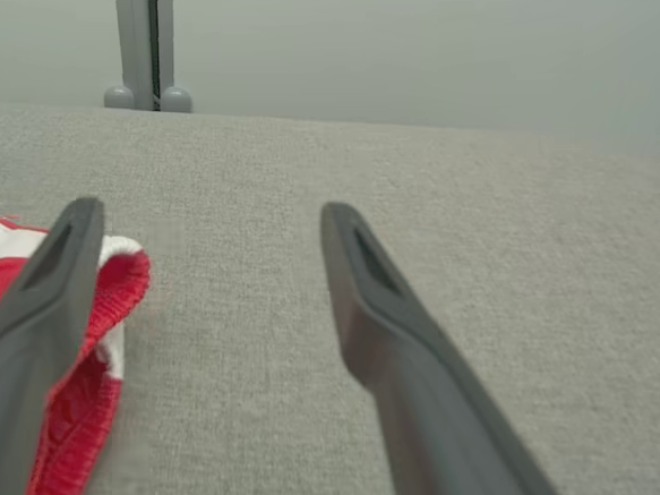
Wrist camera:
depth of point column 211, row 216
28.0 cm.
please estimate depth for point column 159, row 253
25.2 cm.
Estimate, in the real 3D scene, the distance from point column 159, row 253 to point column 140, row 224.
2.4 cm.
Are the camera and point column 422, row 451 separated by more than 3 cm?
Yep.
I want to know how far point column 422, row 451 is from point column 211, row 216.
22.4 cm.
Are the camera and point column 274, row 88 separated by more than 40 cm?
Yep.
